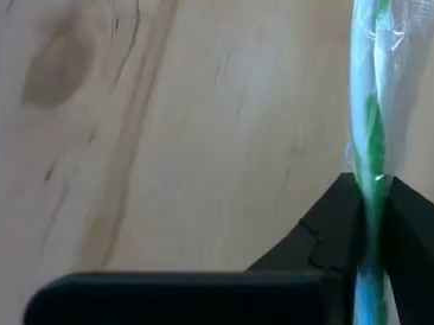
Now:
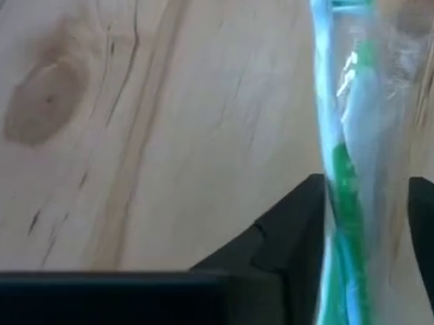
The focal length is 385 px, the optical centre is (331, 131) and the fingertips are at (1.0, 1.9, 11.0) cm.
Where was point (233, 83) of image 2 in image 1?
[223, 58]
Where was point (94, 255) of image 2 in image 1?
[99, 210]
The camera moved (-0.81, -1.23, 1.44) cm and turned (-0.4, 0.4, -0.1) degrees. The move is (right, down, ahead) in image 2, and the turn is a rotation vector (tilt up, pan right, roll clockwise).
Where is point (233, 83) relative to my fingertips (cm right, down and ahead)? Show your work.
Match in image 1: (223, 58)
Lens distortion: small
With the camera's turn undone = (223, 58) rotated by (0.4, -0.4, 0.1) degrees = (220, 55)
Shift in y = 55 - 83 = -28 px
Pixels from centre = 55 - 131 = -76 px
Depth = (focal length * move down - pixels from centre * move ahead) / shift = (385 * (-1.23) - (-76) * 1.44) / (-28) = (-473.55 - (-109.44)) / (-28) = -364.11 / (-28) = 13.0 cm
Right of the camera = (x - centre x) * depth / focal length = (233 - 331) * 13.0 / 385 = -3.3 cm
Down from the camera = (y - centre y) * depth / focal length = (83 - 131) * 13.0 / 385 = -1.6 cm
From the fingertips = (right, down, depth) - fingertips = (-3.3, -1.6, 13.0) - (1.0, 1.9, 11.0) = (-4.3, -3.5, 2.0) cm
Between the fingers? no
